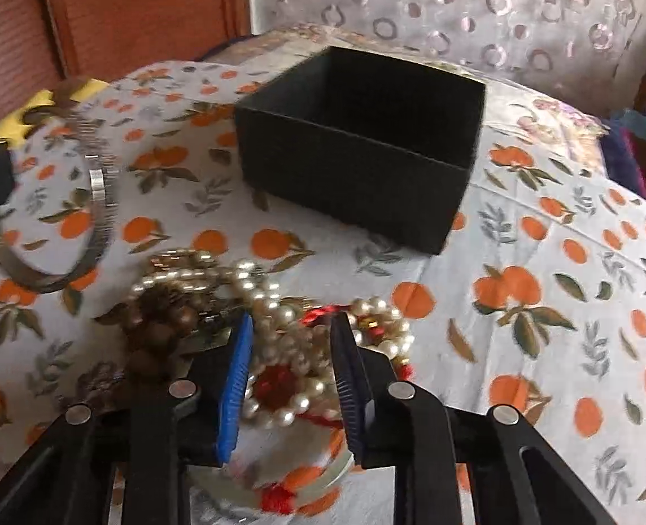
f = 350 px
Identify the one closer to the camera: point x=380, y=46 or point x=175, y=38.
Point x=175, y=38

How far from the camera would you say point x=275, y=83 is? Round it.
0.19 meters

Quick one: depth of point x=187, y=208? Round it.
0.20 meters

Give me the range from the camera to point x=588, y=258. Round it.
0.18 meters

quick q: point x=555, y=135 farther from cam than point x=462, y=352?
Yes

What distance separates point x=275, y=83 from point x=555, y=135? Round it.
1.01 meters

